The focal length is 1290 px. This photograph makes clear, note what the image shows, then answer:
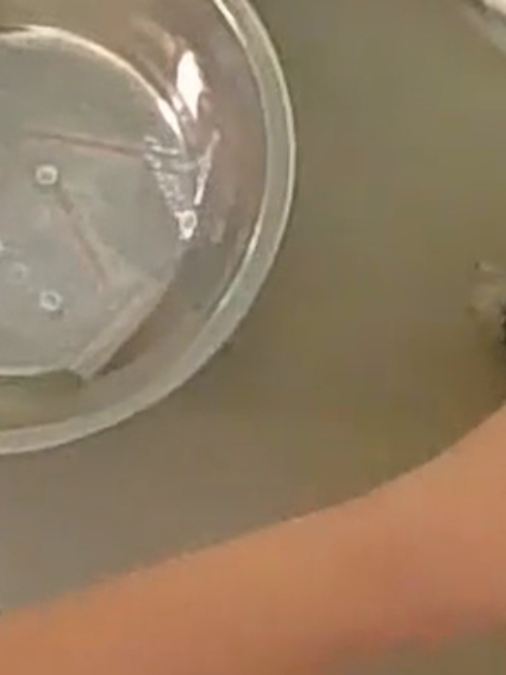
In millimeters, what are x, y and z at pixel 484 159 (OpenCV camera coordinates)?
(110, -85, 644)

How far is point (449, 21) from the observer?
63.6cm

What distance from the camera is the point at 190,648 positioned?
35.4cm

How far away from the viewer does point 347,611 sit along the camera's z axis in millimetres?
358

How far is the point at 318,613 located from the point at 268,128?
261 mm

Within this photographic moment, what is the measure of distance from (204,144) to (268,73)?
6.5 centimetres

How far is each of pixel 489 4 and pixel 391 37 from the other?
47mm

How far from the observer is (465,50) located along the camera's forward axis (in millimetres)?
637

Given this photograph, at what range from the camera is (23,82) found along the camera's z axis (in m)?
0.632

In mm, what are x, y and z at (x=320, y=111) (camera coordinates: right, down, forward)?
(33, -112, 655)

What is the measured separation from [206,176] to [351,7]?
0.116 meters

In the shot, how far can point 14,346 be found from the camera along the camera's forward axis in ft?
1.988

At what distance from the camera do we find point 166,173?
616 millimetres

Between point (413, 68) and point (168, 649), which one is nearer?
point (168, 649)

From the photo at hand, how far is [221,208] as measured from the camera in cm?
59.9

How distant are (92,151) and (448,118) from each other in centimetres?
17.2

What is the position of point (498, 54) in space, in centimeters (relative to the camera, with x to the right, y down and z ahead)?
(11.5, -13.3, 63.5)

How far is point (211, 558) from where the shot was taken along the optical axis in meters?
0.357

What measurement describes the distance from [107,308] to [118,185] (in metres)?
0.061
